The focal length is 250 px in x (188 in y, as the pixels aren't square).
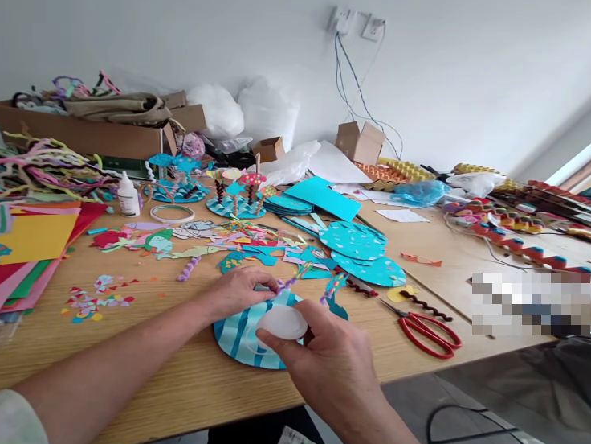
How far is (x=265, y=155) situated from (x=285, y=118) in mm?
295

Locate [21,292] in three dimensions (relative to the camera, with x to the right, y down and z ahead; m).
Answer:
(-0.314, 0.107, 0.240)

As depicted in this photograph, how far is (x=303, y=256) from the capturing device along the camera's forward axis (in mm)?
487

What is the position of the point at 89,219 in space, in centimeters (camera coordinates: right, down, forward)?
(-37.1, -0.7, 40.5)

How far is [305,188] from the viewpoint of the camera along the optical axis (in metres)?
0.79

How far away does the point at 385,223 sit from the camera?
781 mm

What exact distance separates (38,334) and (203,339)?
170 millimetres

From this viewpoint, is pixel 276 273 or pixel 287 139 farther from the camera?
pixel 287 139

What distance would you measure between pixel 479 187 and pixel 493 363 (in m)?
1.01

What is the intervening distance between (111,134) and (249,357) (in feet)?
2.08

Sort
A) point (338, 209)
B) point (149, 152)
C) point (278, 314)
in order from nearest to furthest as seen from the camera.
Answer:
point (278, 314)
point (149, 152)
point (338, 209)

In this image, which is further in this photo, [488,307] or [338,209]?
[338,209]

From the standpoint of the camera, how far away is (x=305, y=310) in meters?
0.20

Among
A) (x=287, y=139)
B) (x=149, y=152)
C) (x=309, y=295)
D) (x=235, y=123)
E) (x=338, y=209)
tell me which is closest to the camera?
(x=309, y=295)

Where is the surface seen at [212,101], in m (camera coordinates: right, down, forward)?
(-0.294, -0.554, 0.879)

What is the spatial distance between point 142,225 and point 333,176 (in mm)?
844

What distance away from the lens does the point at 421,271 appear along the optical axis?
552 mm

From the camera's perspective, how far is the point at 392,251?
60.9cm

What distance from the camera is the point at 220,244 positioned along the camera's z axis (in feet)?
1.48

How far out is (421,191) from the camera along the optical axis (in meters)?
1.06

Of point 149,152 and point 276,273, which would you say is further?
point 149,152

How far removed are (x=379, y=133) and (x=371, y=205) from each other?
69.2 centimetres

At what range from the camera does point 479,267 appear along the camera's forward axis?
25.43 inches
